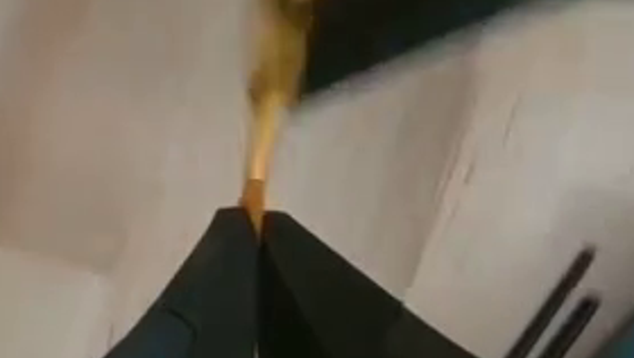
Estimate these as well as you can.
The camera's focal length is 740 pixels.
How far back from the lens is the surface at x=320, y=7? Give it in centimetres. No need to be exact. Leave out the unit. 13
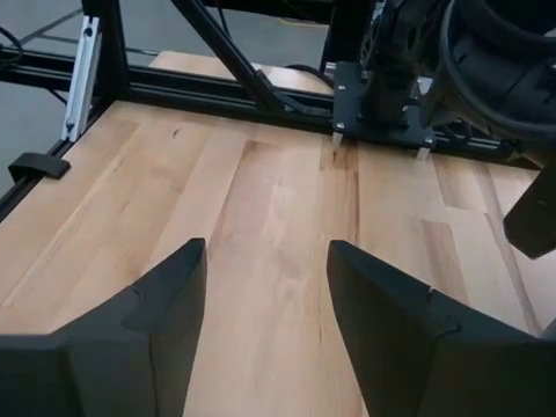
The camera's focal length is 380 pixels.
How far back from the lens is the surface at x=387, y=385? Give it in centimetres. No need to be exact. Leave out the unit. 8
